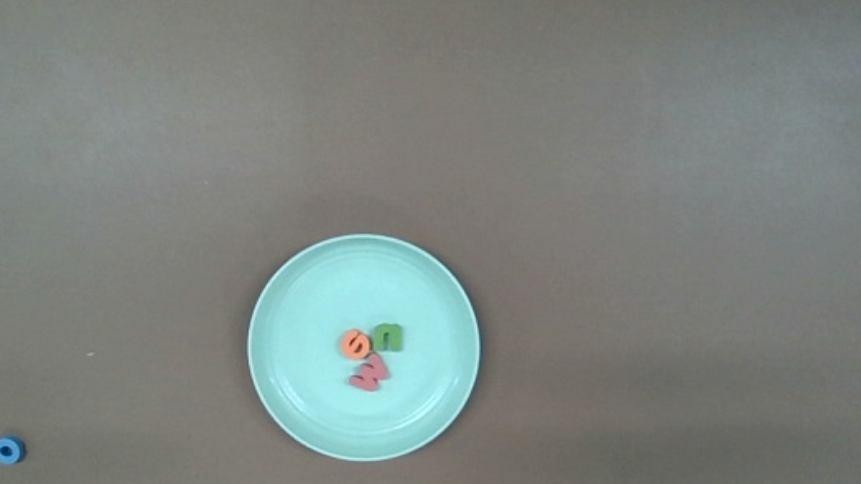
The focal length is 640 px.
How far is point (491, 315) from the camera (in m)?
0.56
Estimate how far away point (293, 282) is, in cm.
55.2
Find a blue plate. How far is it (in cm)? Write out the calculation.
Position in the image: (348, 283)
Edge pixels: (249, 347), (479, 347)
Size in the image = 479 − 249 = 230 px
Real size ≈ 19.9 cm
Depth = focal length × real size ÷ size in the image = 640 × 19.9 ÷ 230 = 55.4 cm
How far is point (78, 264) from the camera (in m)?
0.57
